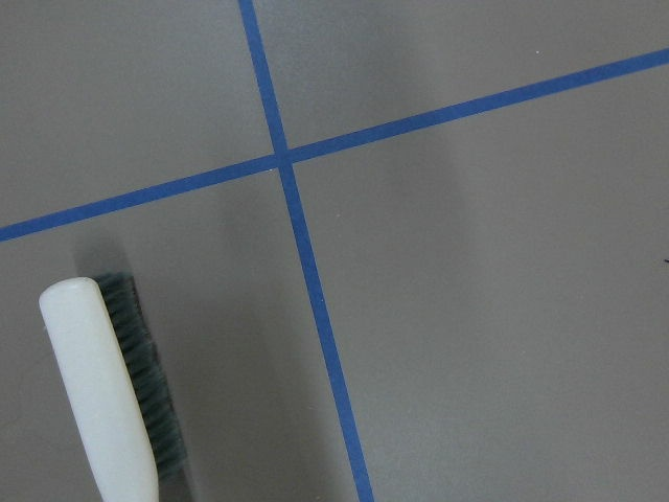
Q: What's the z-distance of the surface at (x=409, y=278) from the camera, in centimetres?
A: 33.2 centimetres
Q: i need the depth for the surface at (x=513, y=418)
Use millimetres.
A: 325 millimetres
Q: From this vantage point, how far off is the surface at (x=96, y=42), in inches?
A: 13.7 inches
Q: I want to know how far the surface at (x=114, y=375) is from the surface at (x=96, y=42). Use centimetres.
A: 23.7 centimetres
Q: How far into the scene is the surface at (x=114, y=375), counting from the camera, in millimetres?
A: 291 millimetres
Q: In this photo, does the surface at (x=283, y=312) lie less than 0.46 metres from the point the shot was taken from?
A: yep
